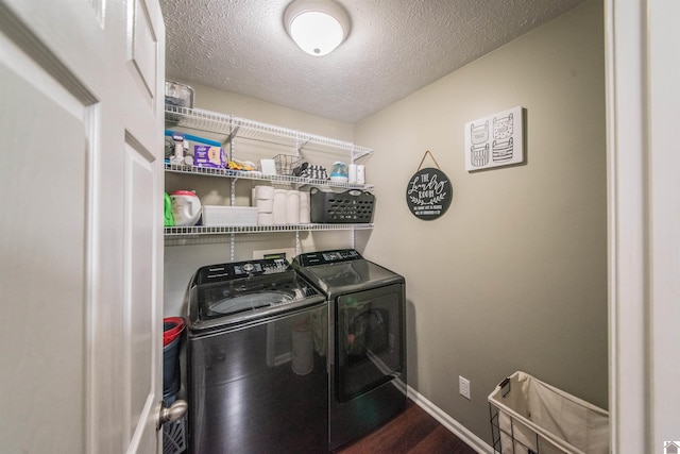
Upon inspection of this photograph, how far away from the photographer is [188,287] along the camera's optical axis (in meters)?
1.62

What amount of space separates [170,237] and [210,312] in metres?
0.72

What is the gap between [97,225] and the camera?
35cm

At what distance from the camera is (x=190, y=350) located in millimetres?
1054

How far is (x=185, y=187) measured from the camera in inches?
65.1

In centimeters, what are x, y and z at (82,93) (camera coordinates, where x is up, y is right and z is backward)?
(18, -34, -31)

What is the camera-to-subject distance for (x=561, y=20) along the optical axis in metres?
1.14

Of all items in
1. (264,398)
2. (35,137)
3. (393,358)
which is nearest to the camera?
(35,137)

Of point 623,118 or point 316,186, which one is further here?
point 316,186

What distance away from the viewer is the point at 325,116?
2.24 meters

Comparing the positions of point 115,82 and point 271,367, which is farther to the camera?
point 271,367

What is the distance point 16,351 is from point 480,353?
6.04ft

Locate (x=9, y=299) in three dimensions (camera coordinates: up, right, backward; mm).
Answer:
(-61, -281, -201)

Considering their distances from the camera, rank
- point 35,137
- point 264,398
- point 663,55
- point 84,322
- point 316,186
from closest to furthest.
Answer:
point 35,137, point 84,322, point 663,55, point 264,398, point 316,186

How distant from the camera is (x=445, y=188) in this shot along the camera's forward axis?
1.62m

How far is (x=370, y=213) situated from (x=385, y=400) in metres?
1.43

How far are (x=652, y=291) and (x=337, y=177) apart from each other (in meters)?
1.80

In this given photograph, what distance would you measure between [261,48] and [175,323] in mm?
1722

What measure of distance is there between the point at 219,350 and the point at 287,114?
6.00ft

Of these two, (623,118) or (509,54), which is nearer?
(623,118)

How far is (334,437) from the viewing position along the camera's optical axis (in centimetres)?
143

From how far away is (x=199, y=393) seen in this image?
106cm

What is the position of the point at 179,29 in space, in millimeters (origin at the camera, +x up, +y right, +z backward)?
(1015, -827, -1212)
